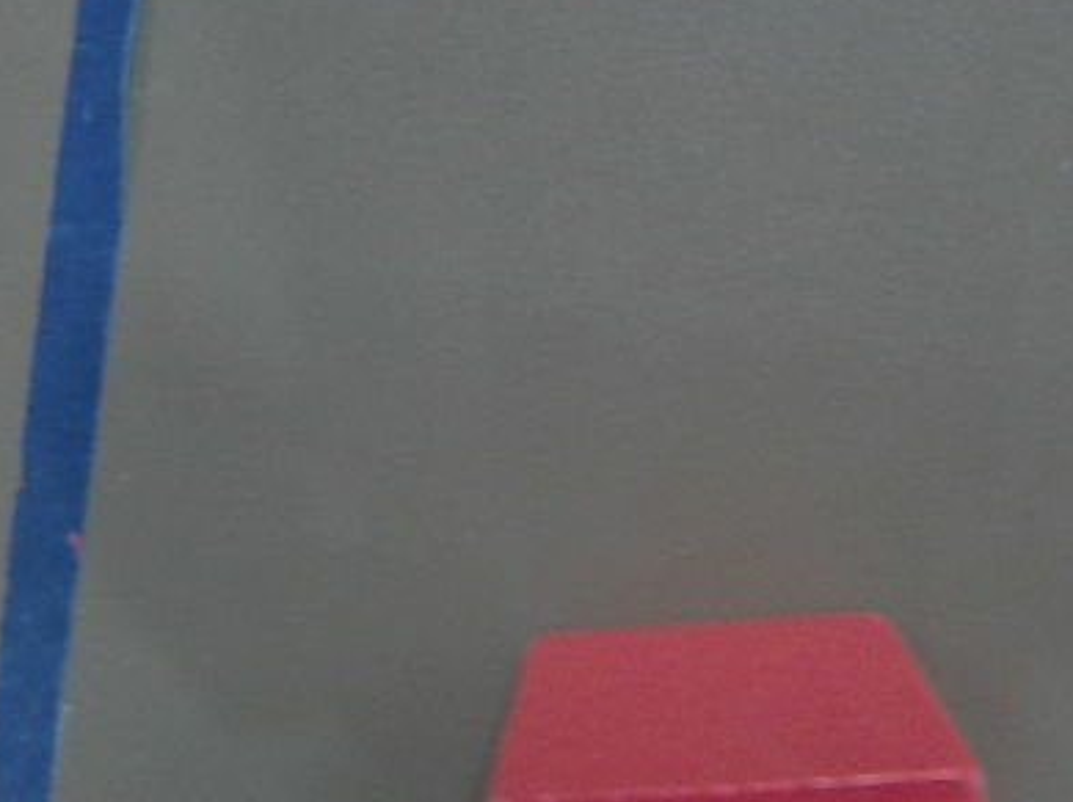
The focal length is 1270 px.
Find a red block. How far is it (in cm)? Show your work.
Position in the image: (726, 775)
Edges: (495, 774), (980, 774)
Size in the image = 980 − 495 = 485 px
Physical size ≈ 4.9 cm
Depth = focal length × physical size ÷ size in the image = 1270 × 4.9 ÷ 485 = 12.8 cm
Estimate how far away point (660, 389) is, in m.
0.174
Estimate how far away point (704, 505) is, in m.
0.175
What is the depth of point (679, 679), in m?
0.154
